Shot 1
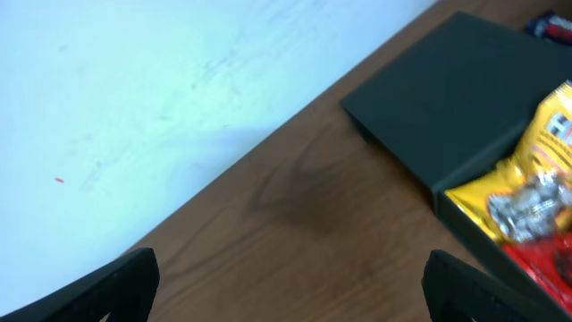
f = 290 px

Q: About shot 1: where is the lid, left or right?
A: right
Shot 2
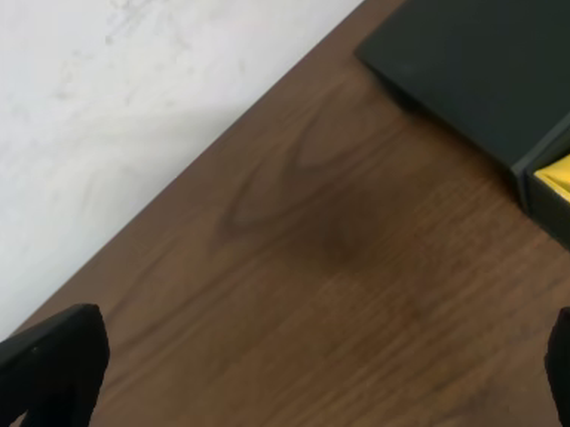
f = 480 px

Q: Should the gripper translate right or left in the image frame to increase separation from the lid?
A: left
